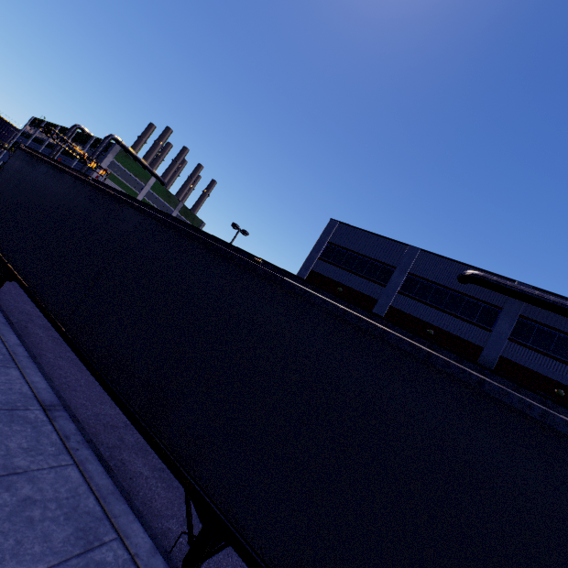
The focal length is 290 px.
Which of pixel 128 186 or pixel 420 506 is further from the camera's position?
pixel 128 186

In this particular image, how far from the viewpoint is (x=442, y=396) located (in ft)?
9.24

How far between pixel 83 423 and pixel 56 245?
3816 mm

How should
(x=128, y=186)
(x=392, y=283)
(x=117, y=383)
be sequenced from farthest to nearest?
(x=128, y=186) > (x=392, y=283) > (x=117, y=383)

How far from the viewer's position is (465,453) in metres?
2.60

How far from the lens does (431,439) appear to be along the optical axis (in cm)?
273

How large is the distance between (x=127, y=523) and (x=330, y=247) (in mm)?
26357

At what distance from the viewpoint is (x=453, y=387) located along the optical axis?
281 centimetres

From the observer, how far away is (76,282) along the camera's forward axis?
5702mm

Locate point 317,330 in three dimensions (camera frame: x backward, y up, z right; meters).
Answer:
(-3.53, -0.56, 0.41)

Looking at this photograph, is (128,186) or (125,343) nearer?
(125,343)

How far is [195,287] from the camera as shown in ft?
14.8

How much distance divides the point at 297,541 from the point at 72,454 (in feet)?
11.3

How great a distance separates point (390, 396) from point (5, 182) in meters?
11.8

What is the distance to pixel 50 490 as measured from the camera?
3.57 metres

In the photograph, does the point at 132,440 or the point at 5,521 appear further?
the point at 132,440

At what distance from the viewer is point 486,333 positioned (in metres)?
20.9

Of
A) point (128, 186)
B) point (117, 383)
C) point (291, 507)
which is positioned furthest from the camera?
point (128, 186)

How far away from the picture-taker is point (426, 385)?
290cm

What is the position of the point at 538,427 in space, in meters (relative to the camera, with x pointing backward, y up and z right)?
(-2.48, -1.23, 2.18)

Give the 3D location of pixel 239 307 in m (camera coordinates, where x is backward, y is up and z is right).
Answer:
(-4.08, -0.33, -0.61)

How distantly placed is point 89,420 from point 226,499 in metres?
3.90

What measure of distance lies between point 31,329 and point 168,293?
562 cm
